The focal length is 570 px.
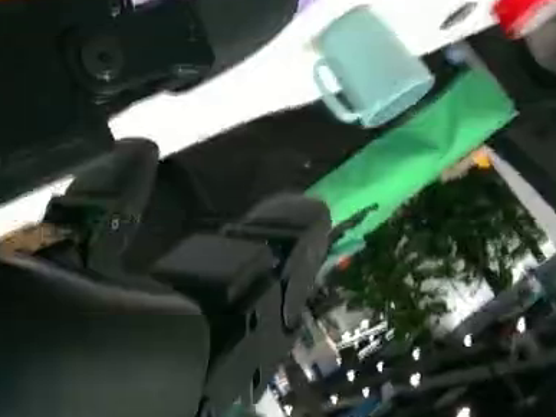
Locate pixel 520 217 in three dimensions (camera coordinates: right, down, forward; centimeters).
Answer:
(165.2, 5.9, 403.5)

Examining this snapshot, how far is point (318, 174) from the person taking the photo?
0.994 m

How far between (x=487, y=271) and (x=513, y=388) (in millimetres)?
1513

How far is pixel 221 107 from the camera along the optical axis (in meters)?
0.577

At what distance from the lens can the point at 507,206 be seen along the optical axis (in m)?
4.046

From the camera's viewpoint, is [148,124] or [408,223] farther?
[408,223]

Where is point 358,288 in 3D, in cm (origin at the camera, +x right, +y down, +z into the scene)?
(59.3, 59.4, 434.7)

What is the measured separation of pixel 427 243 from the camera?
13.699ft

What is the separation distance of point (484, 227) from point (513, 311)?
4.133ft

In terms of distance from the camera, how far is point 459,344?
17.097 feet

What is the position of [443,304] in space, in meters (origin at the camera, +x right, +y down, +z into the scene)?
(1.175, 0.682, 4.218)

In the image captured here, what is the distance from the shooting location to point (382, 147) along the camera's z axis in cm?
105.3

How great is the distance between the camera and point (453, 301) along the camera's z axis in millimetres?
4206

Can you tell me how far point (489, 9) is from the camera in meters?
0.777

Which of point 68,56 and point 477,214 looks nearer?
point 68,56

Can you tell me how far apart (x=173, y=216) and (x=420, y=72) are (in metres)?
0.502

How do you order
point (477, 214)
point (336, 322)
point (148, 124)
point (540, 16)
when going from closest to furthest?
point (148, 124) → point (540, 16) → point (477, 214) → point (336, 322)

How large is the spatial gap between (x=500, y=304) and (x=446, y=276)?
3.593 ft

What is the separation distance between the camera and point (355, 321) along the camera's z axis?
4839mm

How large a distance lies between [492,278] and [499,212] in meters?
0.467

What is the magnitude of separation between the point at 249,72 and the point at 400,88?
5.57 inches

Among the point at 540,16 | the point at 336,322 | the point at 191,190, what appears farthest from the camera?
the point at 336,322

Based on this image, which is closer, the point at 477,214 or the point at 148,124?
the point at 148,124
